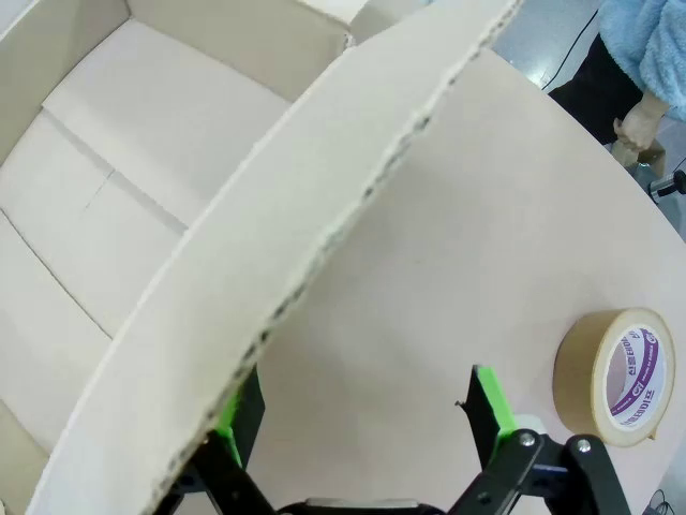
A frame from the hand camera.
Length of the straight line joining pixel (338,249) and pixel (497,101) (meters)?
0.197 meters or so.

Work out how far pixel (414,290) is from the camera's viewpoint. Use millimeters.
Roughly 265 millimeters.

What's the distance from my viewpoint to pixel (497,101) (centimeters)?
Roughly 29.9 centimeters.

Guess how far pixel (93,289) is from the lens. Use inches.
Depth: 9.4 inches.

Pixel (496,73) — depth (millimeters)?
304 millimeters from the camera.

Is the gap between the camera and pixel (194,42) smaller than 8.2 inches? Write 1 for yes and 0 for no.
0

